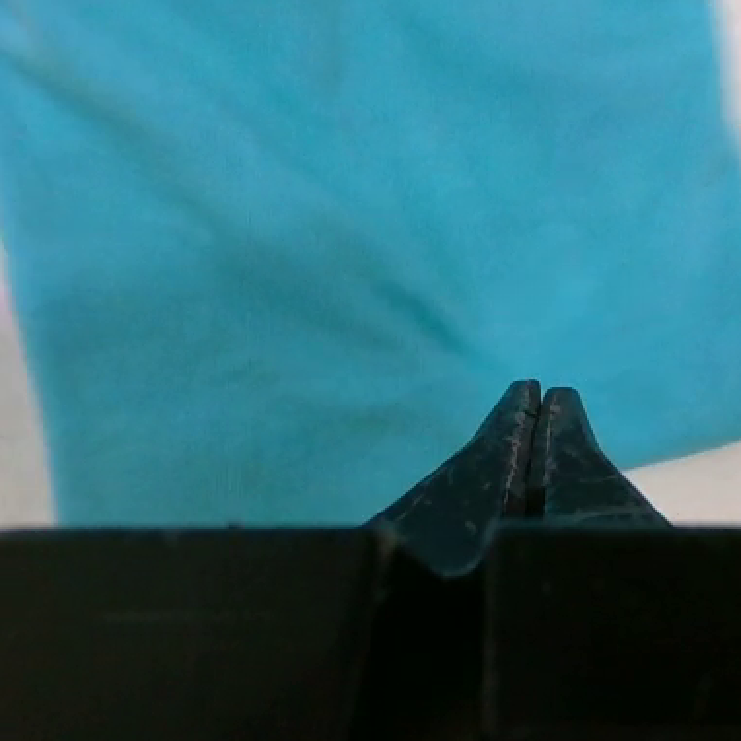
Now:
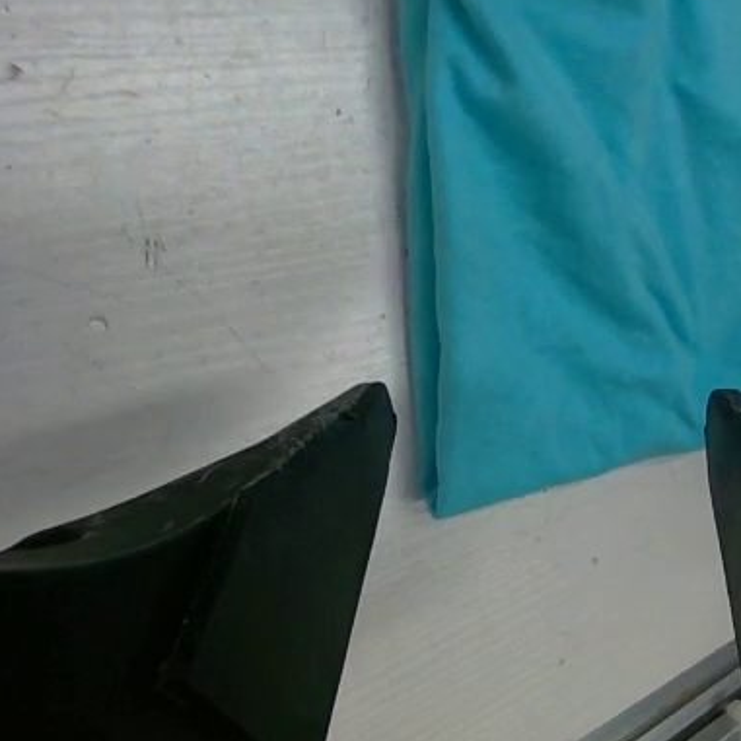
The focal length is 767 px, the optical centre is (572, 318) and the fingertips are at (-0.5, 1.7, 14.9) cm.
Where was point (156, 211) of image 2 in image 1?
out of view
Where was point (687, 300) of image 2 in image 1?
[461, 302]
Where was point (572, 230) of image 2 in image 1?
[210, 219]
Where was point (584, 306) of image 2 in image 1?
[280, 318]
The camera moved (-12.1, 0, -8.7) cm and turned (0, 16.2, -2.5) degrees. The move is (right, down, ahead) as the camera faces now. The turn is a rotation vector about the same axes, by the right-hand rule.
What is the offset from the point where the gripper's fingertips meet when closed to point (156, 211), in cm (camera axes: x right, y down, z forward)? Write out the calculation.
Same point in image 1: out of view, so can't triangulate
Depth ≈ 17.9 cm
Right of the camera = (x - centre x) × depth / focal length = (156 - 572) × 17.9 / 767 = -9.7 cm
Down from the camera = (y - centre y) × depth / focal length = (211 - 318) × 17.9 / 767 = -2.5 cm
Offset = (right, down, depth) - fingertips = (-9.7, -2.5, 17.9) - (-0.5, 1.7, 14.9) = (-9.2, -4.2, 3.0) cm
Would the fingertips close on that exact spot? no
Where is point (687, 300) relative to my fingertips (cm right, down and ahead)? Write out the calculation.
Same point in image 1: (461, 302)
Lens distortion: small
Corrected for the turn = (461, 302) rotated by (0, -16.2, 2.5) degrees = (225, 290)
Parallax in x = 225 - 687 = -462 px
Pixels from centre = 225 - 572 = -347 px
Depth = (focal length × move right - pixels from centre × move ahead) / parallax = (767 × (-12.1) - (-347) × (-8.7)) / (-462) = (-9280.7 - 3018.9) / (-462) = -12299.6 / (-462) = 26.6 cm
Right of the camera = (x - centre x) × depth / focal length = (687 - 572) × 26.6 / 767 = 4.0 cm
Down from the camera = (y - centre y) × depth / focal length = (300 - 318) × 26.6 / 767 = -0.6 cm
Offset = (right, down, depth) - fingertips = (4.0, -0.6, 26.6) - (-0.5, 1.7, 14.9) = (4.5, -2.3, 11.7) cm
Would the fingertips close on that exact spot? no
